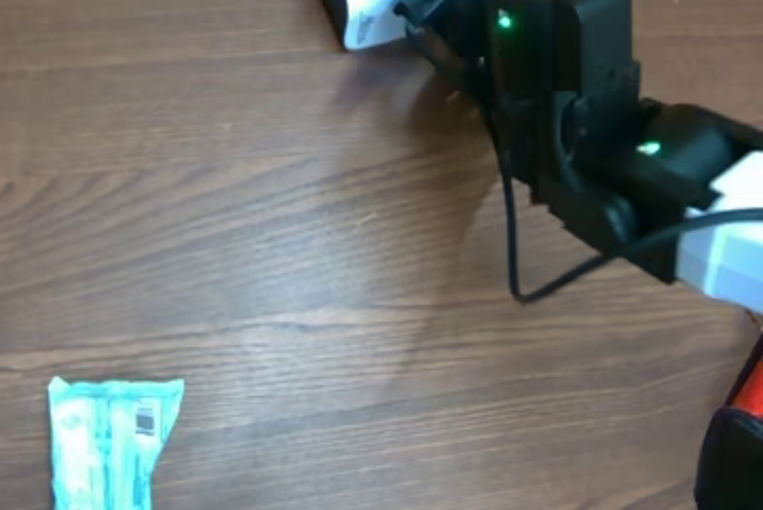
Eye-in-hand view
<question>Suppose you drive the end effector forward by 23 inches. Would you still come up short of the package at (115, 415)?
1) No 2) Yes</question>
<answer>1</answer>
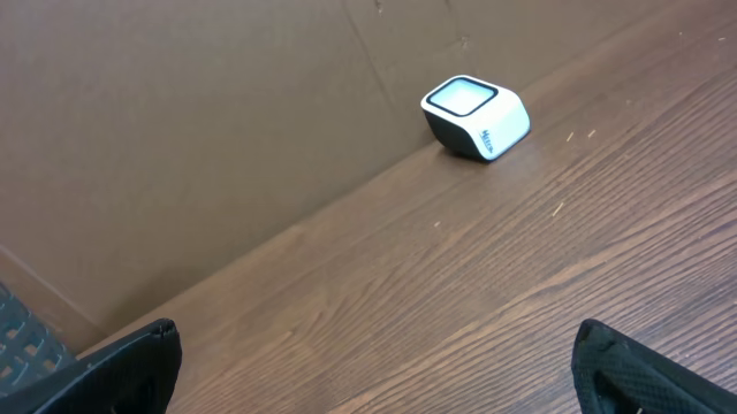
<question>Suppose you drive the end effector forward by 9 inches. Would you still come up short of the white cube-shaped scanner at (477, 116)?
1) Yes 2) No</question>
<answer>1</answer>
